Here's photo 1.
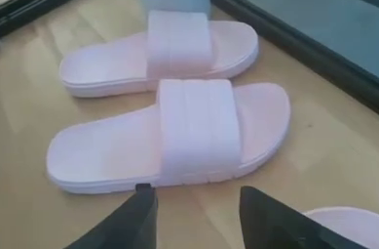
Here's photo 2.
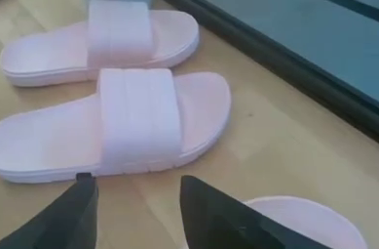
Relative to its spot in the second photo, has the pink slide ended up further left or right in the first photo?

right

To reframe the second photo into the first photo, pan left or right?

left

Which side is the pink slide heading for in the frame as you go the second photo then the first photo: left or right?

right

